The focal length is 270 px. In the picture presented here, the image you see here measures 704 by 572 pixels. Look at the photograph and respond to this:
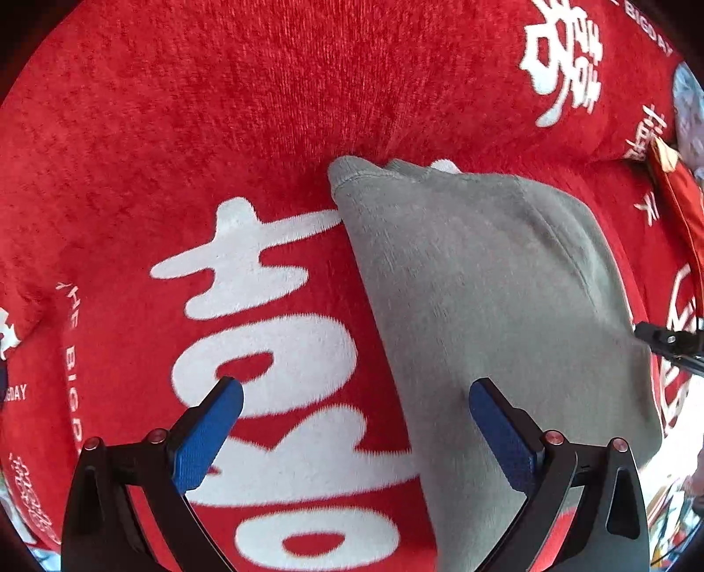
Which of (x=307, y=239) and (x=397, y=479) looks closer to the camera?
(x=397, y=479)

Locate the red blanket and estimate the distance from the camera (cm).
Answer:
(220, 110), 11.4 cm

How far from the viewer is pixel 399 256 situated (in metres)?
0.144

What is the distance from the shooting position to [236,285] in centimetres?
19.2

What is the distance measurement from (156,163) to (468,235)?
0.671 feet

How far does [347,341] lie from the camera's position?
0.576ft

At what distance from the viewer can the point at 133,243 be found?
0.590 feet

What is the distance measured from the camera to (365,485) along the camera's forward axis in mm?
144

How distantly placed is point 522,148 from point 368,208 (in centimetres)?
20.5

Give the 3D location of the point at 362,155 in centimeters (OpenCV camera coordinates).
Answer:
(0.6, -11.0, 18.8)

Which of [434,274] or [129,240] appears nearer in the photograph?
[434,274]

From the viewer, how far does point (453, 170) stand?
0.226m

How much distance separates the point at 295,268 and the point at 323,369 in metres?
0.076

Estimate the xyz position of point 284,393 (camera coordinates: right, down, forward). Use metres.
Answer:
(-0.046, 0.061, 0.165)

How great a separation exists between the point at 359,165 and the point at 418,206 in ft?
0.178

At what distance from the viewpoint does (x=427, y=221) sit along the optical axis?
0.498 feet

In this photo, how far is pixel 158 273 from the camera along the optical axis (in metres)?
0.197

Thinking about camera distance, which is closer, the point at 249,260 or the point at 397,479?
the point at 397,479
